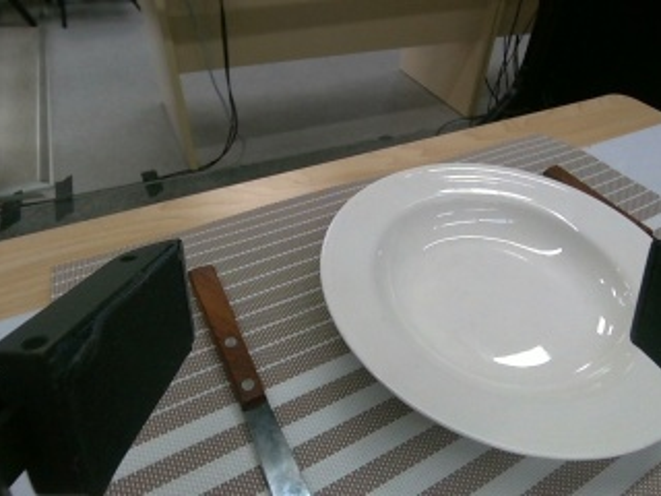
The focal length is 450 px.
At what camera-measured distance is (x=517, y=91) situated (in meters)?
1.434

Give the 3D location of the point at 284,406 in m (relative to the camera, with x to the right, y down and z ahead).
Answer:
(-0.023, 0.079, 0.226)

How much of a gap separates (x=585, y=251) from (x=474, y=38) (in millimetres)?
1720

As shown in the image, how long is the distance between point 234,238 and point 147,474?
0.158m

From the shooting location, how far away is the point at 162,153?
170.2cm

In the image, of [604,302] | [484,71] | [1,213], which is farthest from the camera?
[484,71]

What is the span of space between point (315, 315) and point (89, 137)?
182.0 cm

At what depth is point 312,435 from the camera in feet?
0.706

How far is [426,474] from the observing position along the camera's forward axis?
20.1cm

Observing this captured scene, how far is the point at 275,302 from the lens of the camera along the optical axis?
0.900 ft

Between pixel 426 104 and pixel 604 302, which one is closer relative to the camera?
pixel 604 302

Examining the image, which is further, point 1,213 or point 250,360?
point 1,213

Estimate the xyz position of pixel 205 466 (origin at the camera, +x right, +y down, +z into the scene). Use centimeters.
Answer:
(-5.5, 9.8, 20.4)

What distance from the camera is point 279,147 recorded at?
1.755 metres

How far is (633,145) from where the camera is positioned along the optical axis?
0.428 meters

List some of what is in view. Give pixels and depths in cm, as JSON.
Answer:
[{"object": "white plate", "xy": [502, 300], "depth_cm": 27.1}, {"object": "knife", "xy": [238, 366], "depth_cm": 23.0}]

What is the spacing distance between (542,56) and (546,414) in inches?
58.14

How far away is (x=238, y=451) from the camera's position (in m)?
0.209
